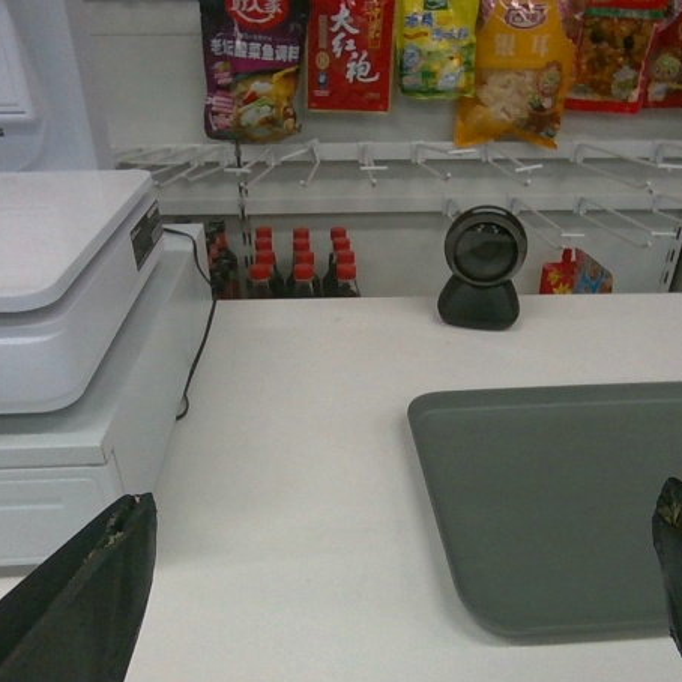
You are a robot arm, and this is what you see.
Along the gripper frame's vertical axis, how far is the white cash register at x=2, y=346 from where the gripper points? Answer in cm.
Down by 7.7cm.
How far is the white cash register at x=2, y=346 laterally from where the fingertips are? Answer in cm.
Left by 18.6cm.
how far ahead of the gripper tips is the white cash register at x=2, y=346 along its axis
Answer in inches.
Approximately 8.1in.
